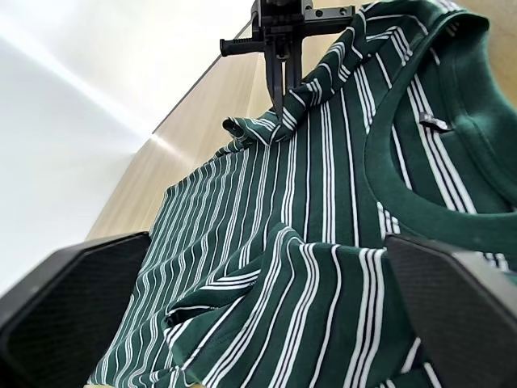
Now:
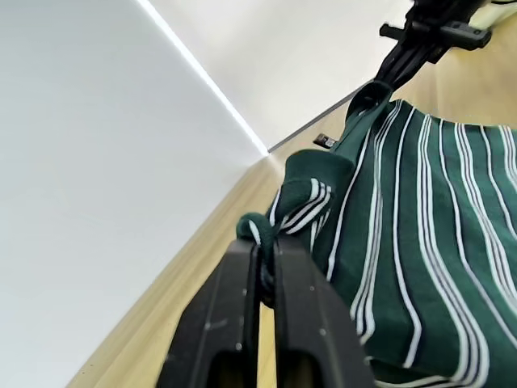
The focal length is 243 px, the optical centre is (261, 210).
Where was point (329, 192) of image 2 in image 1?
moved
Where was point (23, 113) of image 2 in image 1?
out of view
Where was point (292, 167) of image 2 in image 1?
moved
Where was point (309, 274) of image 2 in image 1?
on the gripper
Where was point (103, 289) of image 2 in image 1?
out of view
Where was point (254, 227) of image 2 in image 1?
moved
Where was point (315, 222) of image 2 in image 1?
moved
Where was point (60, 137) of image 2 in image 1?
out of view
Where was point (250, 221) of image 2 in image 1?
moved
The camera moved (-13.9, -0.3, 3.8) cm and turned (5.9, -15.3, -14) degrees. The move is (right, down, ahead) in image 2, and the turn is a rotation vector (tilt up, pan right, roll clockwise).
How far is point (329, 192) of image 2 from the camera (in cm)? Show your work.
In image 1: it moved, so can't triangulate
Depth by eye ~ 11.1 cm
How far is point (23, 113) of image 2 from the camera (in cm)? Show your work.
In image 1: out of view, so can't triangulate
Depth by eye ~ 54.6 cm
